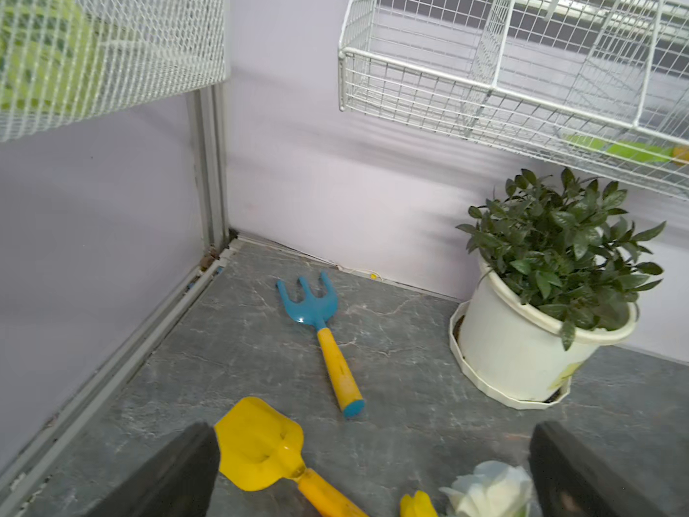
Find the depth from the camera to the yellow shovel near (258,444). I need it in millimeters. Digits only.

304

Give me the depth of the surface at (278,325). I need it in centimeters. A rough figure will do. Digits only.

44

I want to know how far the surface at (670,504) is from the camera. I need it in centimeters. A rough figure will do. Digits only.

33

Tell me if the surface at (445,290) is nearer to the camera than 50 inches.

yes

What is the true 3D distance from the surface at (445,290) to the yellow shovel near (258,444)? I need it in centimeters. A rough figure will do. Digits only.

36

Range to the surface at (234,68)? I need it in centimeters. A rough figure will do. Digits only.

46

